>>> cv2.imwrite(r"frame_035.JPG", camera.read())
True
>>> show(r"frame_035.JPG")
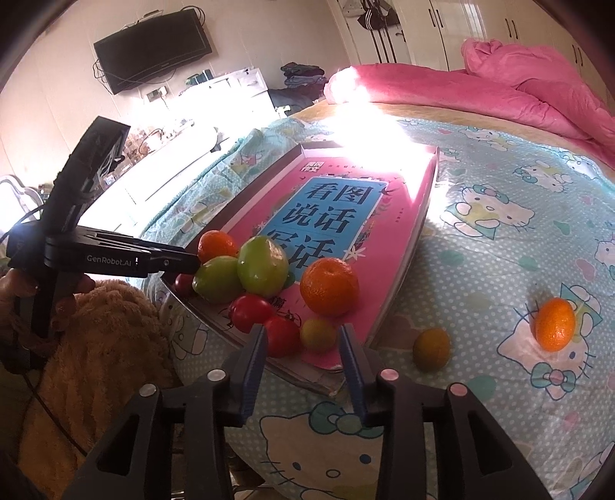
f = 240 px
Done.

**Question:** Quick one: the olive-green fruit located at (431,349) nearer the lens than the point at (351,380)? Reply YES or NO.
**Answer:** NO.

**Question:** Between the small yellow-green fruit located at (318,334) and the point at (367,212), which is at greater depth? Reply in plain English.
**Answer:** I think the point at (367,212).

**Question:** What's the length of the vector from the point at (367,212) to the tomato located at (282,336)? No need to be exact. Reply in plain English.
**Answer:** 0.15m

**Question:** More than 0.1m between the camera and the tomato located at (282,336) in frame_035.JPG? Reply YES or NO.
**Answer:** YES.

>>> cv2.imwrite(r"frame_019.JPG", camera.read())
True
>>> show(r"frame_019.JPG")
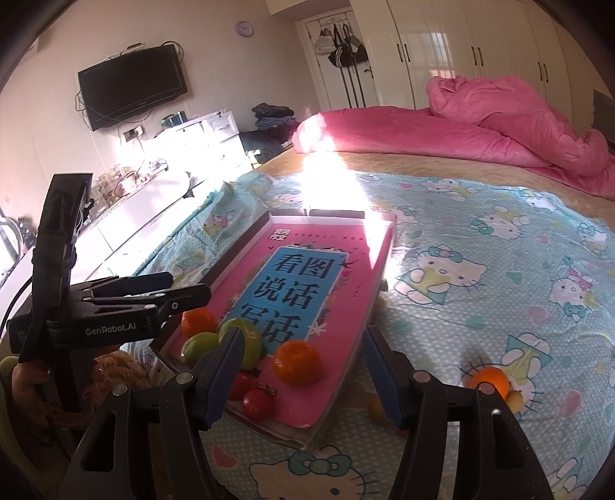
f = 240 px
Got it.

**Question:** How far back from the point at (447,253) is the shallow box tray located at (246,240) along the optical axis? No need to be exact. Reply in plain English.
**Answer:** It's 0.09m farther away.

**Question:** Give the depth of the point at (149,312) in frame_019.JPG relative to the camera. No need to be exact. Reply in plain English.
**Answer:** Maybe 0.11m.

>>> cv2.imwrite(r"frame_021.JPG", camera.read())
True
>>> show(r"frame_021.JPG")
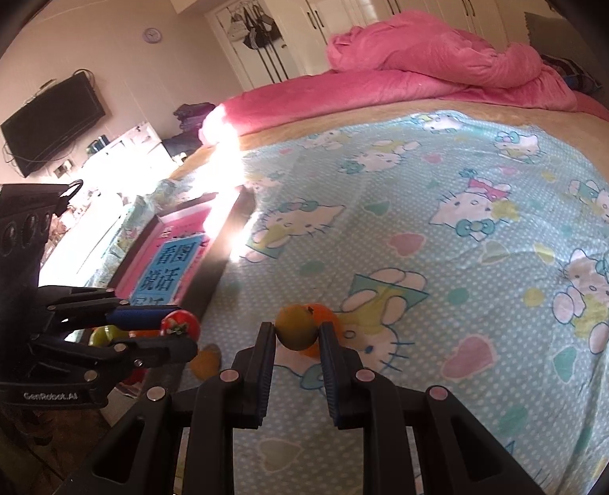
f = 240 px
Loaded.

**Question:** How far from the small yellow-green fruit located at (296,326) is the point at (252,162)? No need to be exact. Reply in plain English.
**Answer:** About 0.45m.

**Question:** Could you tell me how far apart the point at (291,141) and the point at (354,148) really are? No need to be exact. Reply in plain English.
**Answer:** It's about 0.18m.

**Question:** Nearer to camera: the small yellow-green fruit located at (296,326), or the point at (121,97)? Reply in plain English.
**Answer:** It's the small yellow-green fruit located at (296,326).

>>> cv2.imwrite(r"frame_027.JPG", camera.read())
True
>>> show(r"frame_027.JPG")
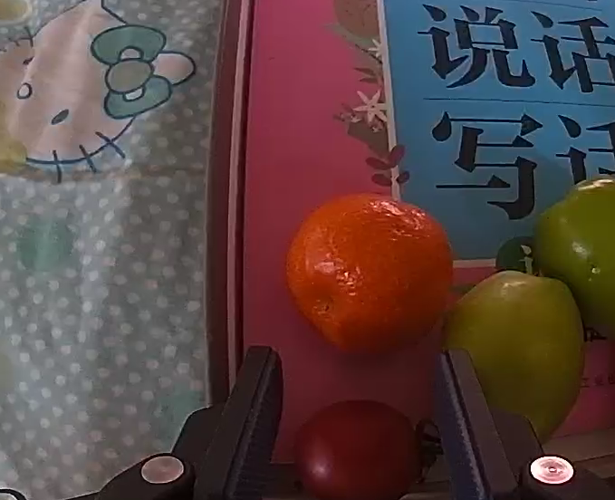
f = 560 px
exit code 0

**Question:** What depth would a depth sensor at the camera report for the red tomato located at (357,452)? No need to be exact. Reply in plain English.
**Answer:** Roughly 0.13m.

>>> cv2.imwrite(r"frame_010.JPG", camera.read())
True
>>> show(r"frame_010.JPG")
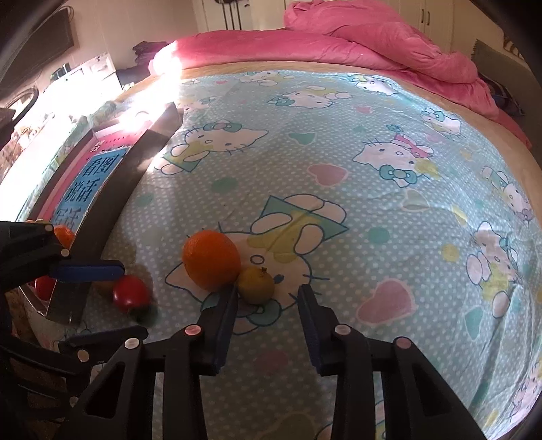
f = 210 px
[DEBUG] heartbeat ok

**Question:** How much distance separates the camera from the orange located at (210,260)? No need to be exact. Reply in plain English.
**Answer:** The depth is 0.11m.

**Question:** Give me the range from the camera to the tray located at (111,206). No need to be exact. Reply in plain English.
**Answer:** Its depth is about 0.16m.

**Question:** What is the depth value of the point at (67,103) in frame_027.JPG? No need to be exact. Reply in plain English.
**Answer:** It's 0.18m away.

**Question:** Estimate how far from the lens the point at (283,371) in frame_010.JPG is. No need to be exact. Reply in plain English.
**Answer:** Somewhere near 0.10m.

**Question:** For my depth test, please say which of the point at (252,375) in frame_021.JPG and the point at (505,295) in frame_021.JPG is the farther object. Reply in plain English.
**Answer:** The point at (505,295) in frame_021.JPG is further away.

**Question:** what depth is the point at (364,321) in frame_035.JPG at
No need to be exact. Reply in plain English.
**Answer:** It's roughly 0.16m from the lens.

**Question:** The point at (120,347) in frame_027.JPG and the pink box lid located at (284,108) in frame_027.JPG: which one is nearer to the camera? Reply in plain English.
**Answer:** The point at (120,347) in frame_027.JPG is closer.

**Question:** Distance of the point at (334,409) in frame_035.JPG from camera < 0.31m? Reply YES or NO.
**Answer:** YES.

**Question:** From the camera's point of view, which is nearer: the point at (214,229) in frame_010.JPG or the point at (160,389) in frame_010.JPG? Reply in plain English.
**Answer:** I'd say the point at (160,389) in frame_010.JPG.

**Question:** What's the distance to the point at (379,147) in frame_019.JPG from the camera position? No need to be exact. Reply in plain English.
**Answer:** Roughly 0.65m from the viewpoint.

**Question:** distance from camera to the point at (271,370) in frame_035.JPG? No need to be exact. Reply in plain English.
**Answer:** It's roughly 0.13m from the lens.

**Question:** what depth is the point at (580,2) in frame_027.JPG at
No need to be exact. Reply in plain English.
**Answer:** Looks like 0.20m.

